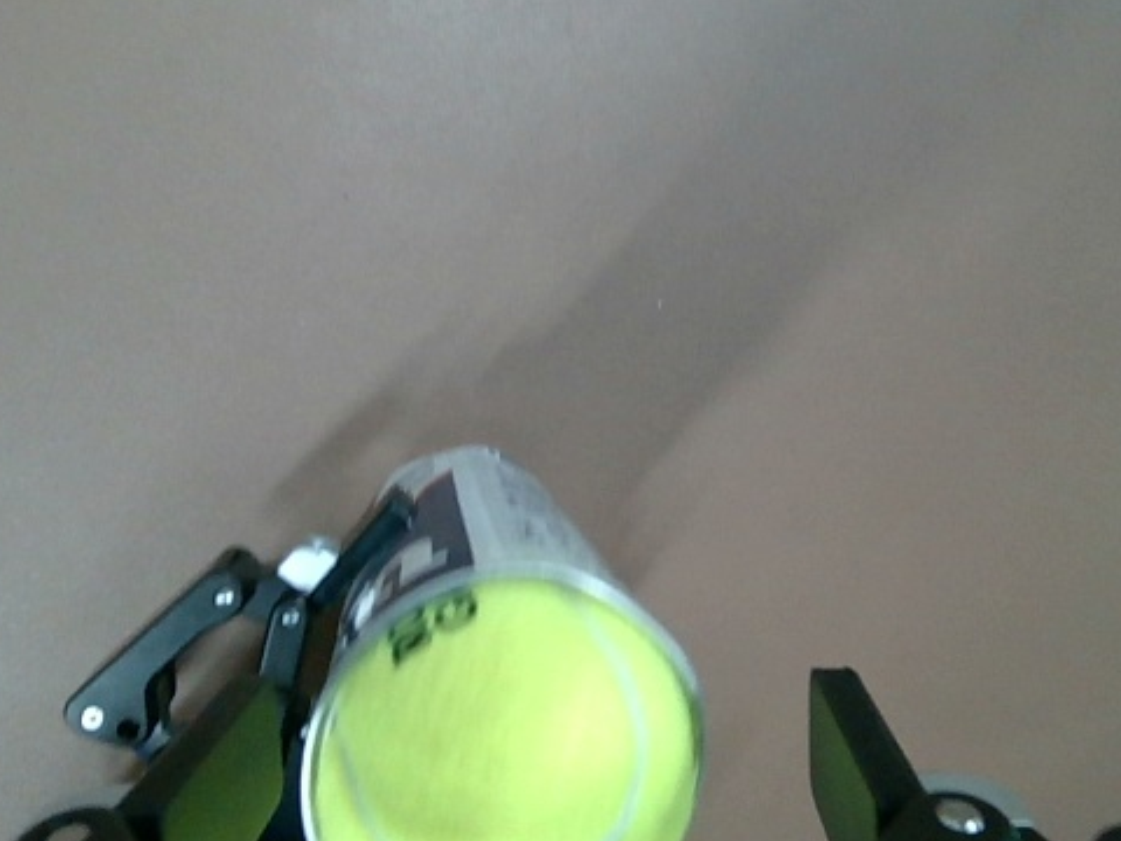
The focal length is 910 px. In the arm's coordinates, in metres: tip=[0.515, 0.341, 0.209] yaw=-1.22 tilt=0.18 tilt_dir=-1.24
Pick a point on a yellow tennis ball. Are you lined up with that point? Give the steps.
Yellow tennis ball: at (489, 753)
Where the gripper would land: (537, 656)
Offset right in the image ≈ -0.011 m
Offset up in the image ≈ -0.017 m
Image right, in the arm's axes = (cos(yaw), sin(yaw)) = (cos(-1.22), sin(-1.22)) = (0.344, -0.939)
Image up, in the arm's axes = (-sin(yaw), cos(yaw)) = (0.939, 0.344)
Move = offset right × image right + offset up × image up = -0.011 × (0.344, -0.939) + (-0.017) × (0.939, 0.344) = (-0.020, 0.004) m
Target = tip + move = (0.515, 0.341) + (-0.020, 0.004) = (0.495, 0.345) m
Distance to move = √((-0.020)² + 0.004²) = 0.02040 m
Lined up (within 0.02 m)? 0.02040 ≥ 0.02, so no
